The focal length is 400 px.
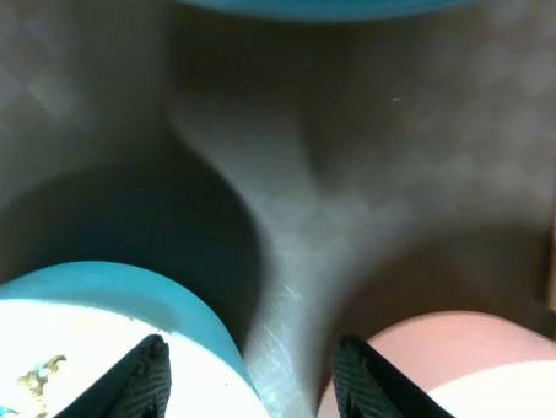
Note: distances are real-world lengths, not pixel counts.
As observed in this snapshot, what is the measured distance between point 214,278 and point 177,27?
0.272 feet

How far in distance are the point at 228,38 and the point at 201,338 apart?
88mm

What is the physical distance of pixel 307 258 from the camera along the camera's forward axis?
0.474 feet

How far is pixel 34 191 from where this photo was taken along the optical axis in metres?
0.12

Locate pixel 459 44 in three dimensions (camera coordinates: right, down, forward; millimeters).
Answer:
(56, -51, 129)

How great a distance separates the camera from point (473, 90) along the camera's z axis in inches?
5.26

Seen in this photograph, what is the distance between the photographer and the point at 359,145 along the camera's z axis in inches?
5.29

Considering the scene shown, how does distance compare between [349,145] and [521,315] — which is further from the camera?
[521,315]

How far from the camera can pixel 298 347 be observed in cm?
15.6

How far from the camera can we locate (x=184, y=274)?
0.14 m

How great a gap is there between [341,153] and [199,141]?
0.05 metres

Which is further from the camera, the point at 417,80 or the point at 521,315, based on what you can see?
the point at 521,315

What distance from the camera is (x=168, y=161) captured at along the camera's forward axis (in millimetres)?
127

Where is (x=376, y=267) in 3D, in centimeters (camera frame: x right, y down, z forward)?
(3.6, 2.1, 14.9)

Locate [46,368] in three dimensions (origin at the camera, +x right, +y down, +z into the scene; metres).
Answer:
(-0.086, 0.059, 0.139)

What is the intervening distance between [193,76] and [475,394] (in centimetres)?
12.0

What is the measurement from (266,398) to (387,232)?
0.08 metres

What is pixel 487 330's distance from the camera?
14.3 cm

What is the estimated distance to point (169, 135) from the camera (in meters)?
0.12
